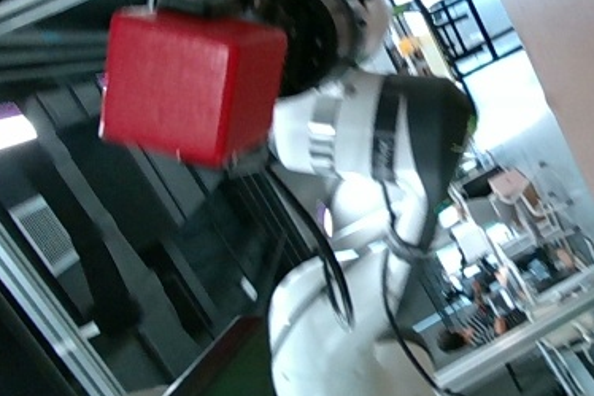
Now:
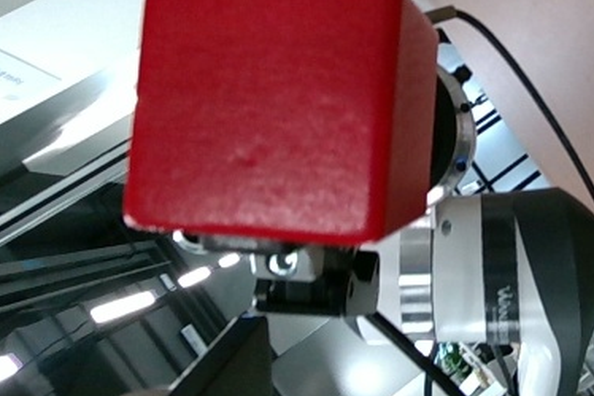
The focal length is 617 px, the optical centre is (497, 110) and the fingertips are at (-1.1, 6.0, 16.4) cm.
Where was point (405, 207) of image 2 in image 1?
[246, 137]
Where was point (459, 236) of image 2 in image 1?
[361, 101]
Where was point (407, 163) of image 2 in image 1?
[246, 119]
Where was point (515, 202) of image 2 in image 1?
[408, 85]
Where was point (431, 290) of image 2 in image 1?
[333, 138]
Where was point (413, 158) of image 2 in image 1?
[252, 114]
